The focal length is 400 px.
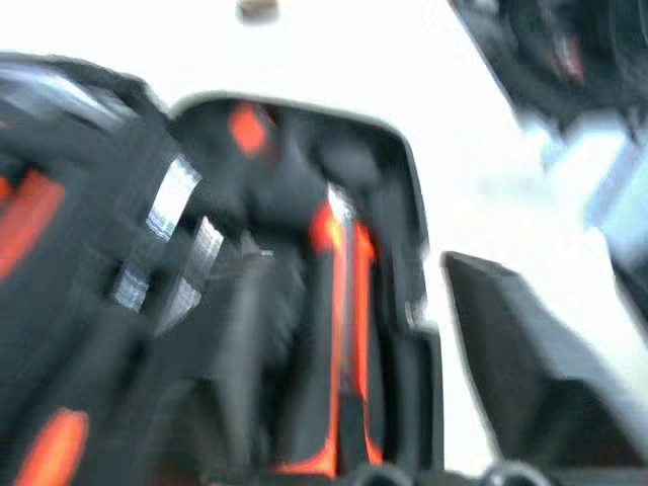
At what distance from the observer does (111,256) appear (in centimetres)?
15.7

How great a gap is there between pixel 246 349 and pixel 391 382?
3.70 inches

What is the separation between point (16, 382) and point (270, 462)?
0.083 metres

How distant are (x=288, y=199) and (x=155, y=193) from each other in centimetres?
6.1

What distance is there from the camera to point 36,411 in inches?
4.71

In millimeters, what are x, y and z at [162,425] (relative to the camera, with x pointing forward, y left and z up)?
(62, 25, -28)

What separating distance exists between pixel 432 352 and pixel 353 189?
0.094 meters

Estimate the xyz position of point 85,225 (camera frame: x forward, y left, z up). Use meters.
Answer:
(0.160, 0.096, 0.008)

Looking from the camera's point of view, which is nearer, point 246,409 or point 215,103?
point 246,409

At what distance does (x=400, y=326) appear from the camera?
0.162 m

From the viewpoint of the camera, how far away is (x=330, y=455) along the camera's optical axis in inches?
4.94

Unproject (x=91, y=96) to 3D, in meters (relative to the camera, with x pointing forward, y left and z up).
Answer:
(0.215, 0.126, 0.082)

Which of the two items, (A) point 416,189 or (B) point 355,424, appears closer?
(B) point 355,424

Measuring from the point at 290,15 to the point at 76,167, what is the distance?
265 mm

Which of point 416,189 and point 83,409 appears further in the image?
point 416,189

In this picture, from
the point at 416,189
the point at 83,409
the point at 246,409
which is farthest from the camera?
the point at 416,189

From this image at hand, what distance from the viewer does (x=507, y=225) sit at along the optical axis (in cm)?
23.4

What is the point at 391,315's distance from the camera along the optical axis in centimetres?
16.6

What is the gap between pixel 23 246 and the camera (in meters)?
0.151

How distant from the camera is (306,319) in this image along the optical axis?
157 mm

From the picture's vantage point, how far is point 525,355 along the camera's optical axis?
66 mm

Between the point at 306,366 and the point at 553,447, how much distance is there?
0.295 ft

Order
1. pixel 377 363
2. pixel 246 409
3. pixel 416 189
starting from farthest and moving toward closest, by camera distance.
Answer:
pixel 416 189
pixel 377 363
pixel 246 409
